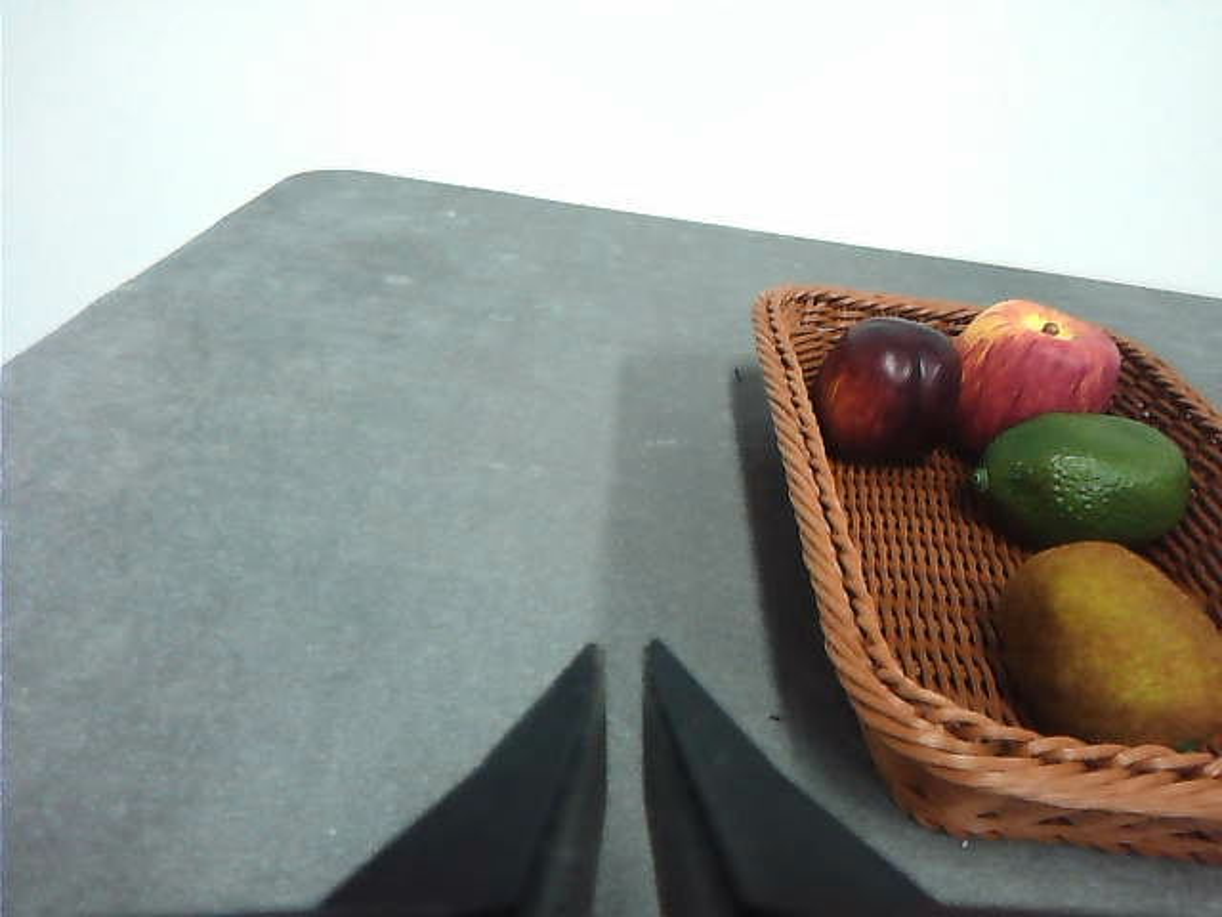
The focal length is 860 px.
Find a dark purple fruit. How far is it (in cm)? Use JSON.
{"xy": [886, 388], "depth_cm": 36.4}
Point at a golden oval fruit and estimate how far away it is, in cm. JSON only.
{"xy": [1112, 640], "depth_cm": 24.8}
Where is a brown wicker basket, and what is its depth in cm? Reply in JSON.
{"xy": [900, 717], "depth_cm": 20.0}
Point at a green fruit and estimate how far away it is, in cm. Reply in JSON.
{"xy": [1083, 476], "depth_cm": 32.9}
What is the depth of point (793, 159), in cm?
68.4
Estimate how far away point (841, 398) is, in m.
0.376
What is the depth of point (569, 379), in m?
0.450
